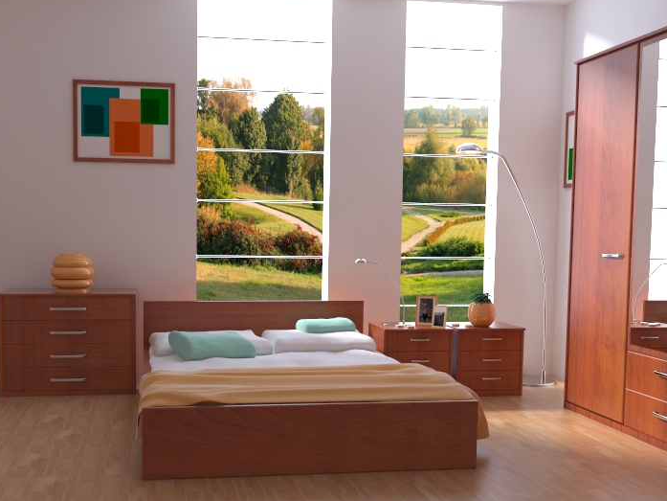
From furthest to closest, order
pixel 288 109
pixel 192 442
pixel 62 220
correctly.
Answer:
pixel 288 109
pixel 62 220
pixel 192 442

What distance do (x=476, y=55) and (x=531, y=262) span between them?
99.9 inches

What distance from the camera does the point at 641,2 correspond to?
519 cm

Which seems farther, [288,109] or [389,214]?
[288,109]

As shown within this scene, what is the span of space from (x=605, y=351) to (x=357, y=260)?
1564mm

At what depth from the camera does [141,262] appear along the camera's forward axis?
18.1 feet

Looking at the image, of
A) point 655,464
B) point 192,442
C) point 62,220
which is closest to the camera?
point 192,442

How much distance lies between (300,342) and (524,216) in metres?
2.08

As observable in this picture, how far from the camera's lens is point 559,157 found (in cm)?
612

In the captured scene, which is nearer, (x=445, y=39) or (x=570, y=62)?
(x=570, y=62)

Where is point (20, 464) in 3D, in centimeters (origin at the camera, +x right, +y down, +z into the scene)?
(-135, 92, 354)

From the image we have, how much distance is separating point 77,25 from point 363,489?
360cm

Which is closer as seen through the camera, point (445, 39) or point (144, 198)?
point (144, 198)

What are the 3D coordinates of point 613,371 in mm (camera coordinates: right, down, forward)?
(1467, 634, 4510)

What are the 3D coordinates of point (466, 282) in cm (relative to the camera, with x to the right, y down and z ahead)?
(122, 29, 789)

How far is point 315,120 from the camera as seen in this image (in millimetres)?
7831

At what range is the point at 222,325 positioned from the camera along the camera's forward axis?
538 cm

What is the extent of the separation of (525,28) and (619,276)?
2.28 meters

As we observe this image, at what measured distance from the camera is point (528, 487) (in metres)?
3.42

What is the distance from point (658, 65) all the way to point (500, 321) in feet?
7.71

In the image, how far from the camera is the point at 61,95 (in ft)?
17.6

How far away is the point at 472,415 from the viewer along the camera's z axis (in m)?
3.66

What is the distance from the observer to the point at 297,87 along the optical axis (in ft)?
25.6
